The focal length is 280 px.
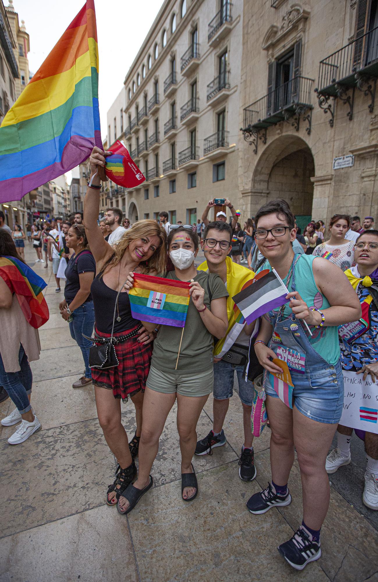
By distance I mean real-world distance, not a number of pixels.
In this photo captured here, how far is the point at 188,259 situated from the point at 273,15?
1565cm

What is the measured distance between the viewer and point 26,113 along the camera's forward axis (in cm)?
217

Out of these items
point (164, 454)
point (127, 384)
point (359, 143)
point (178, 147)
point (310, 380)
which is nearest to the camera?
point (310, 380)

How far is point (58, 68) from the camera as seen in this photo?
2223 millimetres

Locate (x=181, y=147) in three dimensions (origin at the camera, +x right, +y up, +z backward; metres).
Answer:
(-0.57, 10.86, -21.64)

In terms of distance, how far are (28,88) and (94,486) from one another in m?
3.05

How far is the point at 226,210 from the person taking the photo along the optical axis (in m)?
16.4

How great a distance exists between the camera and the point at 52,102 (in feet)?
7.34

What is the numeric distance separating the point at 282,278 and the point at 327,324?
0.36 meters

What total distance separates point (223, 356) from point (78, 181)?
8600cm

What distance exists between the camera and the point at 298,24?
10.8 metres

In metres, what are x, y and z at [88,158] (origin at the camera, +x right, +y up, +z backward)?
(-0.75, 0.98, -2.12)

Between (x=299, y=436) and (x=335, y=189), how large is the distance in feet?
34.6

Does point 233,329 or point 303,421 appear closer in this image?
point 303,421

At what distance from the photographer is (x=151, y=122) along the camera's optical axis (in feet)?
89.8

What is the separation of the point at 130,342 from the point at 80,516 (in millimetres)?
1189

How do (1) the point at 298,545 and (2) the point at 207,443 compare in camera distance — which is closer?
(1) the point at 298,545

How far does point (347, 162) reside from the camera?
31.1 feet

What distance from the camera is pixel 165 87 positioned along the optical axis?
930 inches

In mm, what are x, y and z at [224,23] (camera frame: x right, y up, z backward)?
(1847, 14048, -14945)

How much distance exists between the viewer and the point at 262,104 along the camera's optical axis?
13.3 m

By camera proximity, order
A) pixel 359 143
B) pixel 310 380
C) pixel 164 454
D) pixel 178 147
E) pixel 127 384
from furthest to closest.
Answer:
pixel 178 147, pixel 359 143, pixel 164 454, pixel 127 384, pixel 310 380

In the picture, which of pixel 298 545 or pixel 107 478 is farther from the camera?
pixel 107 478
